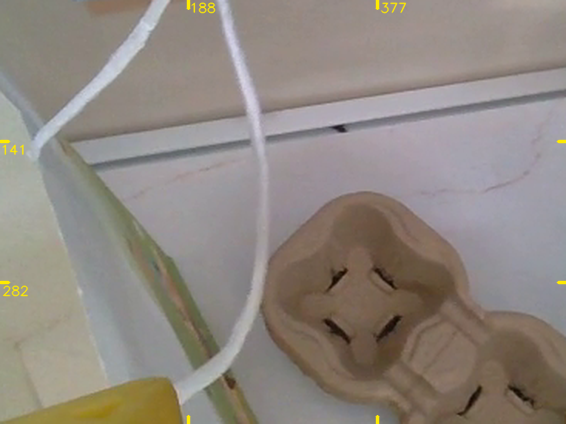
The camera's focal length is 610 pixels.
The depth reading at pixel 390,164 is 45.8 centimeters.
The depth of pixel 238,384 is 40.1 centimeters.
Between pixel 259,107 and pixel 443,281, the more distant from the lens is pixel 259,107.
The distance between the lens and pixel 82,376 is 41.5 centimeters.
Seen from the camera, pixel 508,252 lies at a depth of 42.4 centimeters.
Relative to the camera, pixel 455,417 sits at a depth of 34.4 centimeters.
